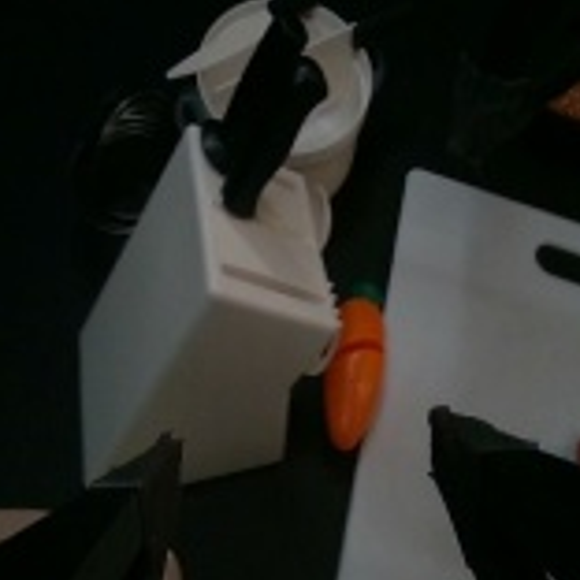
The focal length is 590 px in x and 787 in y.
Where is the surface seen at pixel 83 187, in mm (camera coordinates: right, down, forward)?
(-125, -46, 358)

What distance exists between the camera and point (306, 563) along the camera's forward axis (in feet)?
1.012

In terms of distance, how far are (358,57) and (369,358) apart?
178 mm

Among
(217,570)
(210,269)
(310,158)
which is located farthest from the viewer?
(310,158)

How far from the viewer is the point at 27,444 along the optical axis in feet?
1.067

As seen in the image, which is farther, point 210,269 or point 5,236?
point 5,236

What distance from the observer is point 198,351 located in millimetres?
243

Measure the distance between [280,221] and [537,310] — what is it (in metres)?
0.221

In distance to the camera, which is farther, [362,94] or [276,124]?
[362,94]

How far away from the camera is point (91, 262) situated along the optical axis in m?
0.383

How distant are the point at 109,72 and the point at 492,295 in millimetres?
314

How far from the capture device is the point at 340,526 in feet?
1.046

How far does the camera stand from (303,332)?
25.3cm

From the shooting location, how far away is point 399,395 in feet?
1.176

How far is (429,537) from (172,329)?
17.6 cm

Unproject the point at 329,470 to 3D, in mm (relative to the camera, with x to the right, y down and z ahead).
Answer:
(23, 78, 333)

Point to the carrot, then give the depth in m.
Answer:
(358, 366), 0.333 m

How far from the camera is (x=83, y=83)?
0.456 meters
